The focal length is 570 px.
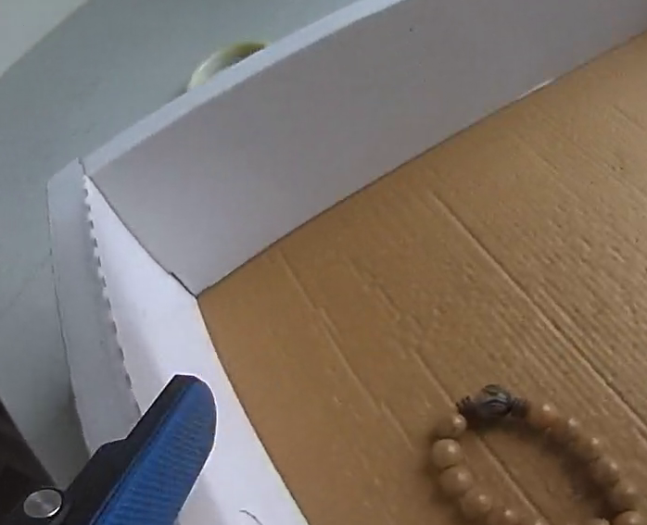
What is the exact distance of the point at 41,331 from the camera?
1.070 ft

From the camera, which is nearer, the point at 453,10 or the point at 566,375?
the point at 566,375

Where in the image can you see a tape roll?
(227, 61)

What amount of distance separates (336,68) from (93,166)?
0.351 ft

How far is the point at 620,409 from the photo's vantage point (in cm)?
18.6

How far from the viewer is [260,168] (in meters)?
0.24

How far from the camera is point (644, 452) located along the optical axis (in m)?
0.17

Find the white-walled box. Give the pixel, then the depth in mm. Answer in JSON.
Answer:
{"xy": [440, 56], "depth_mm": 248}

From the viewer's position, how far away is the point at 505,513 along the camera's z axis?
0.18 meters

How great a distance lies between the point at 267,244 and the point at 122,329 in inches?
4.82

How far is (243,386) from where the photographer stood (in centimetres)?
24.5

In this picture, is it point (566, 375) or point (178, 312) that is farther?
point (178, 312)

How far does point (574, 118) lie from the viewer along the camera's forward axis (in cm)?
27.2

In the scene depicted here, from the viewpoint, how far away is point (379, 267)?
0.26 meters

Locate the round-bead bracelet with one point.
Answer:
(538, 482)

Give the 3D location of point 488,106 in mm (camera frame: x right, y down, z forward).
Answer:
(86, -82, 285)

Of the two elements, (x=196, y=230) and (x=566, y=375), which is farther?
(x=196, y=230)

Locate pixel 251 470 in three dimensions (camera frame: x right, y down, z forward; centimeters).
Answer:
(-2.7, 7.3, 19.1)

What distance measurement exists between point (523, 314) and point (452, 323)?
0.03 meters

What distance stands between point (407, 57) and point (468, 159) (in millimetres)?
65
